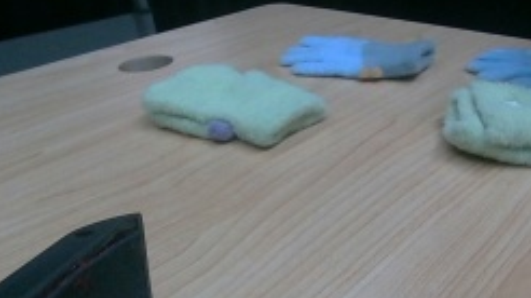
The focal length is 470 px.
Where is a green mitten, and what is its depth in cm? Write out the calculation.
Position in the image: (216, 104)
Edge pixels: (146, 89), (316, 121)
Size in the image = √((316 - 146)² + (121 - 89)²) = 173 px
Actual size ≈ 11.5 cm
Distance = focal length × actual size / size in the image = 470 × 11.5 / 173 = 31.2 cm
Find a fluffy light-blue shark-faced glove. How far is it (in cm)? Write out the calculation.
Position in the image: (344, 57)
Edge pixels: (283, 56), (430, 60)
Size in the image = √((430 - 283)² + (60 - 56)²) = 147 px
Actual size ≈ 12.7 cm
Distance = focal length × actual size / size in the image = 470 × 12.7 / 147 = 40.6 cm
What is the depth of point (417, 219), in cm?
21.9
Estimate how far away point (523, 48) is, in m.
0.423
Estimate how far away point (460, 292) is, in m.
0.180
